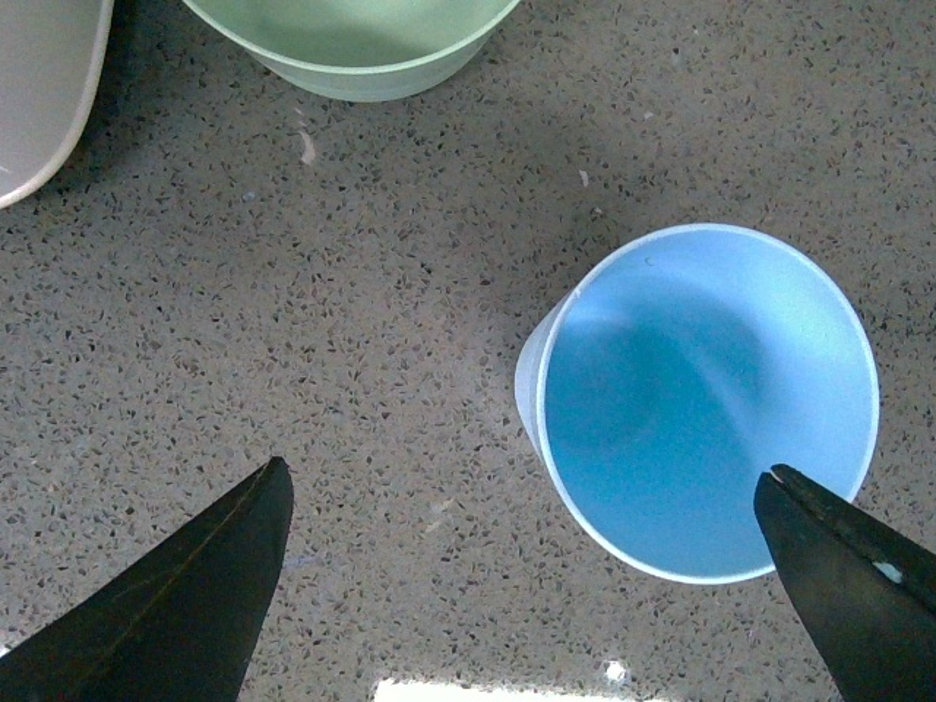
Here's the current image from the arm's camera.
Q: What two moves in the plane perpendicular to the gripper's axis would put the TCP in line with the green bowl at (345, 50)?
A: left 5.0 centimetres and up 6.2 centimetres
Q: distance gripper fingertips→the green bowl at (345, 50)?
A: ~16.6 centimetres
